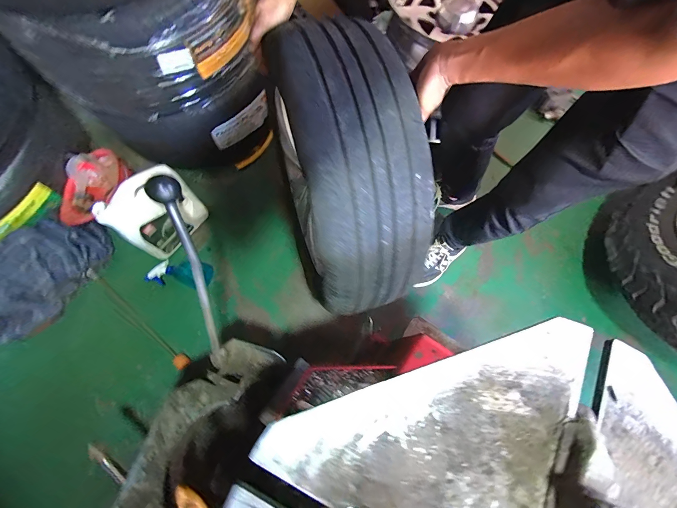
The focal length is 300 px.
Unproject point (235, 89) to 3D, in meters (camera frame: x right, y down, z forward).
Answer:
(-0.323, -0.518, 0.947)

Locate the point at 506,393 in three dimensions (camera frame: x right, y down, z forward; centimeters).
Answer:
(19.7, 16.3, 35.2)

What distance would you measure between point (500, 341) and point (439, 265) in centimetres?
61.9

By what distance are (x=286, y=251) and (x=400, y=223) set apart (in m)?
0.615

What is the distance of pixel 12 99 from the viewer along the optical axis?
2.618 ft

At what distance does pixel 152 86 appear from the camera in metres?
0.755

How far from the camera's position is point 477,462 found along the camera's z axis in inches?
12.91

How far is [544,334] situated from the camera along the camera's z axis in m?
0.378

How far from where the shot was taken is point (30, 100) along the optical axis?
0.850 meters

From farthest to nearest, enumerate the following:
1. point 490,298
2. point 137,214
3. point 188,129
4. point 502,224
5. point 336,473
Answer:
point 490,298
point 188,129
point 137,214
point 502,224
point 336,473

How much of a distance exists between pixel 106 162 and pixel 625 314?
182.8 centimetres

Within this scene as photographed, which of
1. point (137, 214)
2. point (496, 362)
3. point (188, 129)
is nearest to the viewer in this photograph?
point (496, 362)

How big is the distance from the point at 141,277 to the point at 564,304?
4.583 feet

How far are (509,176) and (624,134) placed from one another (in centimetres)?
24.0

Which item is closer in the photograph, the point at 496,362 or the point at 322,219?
the point at 496,362

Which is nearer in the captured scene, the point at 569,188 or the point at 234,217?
the point at 569,188

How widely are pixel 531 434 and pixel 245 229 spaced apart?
0.936 meters

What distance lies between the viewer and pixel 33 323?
840 millimetres

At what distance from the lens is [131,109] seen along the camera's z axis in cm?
79.4

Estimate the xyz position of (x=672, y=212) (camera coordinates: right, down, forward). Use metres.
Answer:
(0.945, -0.118, 0.852)

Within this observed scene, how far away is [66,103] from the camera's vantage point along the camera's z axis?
992 millimetres

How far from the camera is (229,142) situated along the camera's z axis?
1.025 metres

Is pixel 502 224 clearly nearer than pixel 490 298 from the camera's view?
Yes
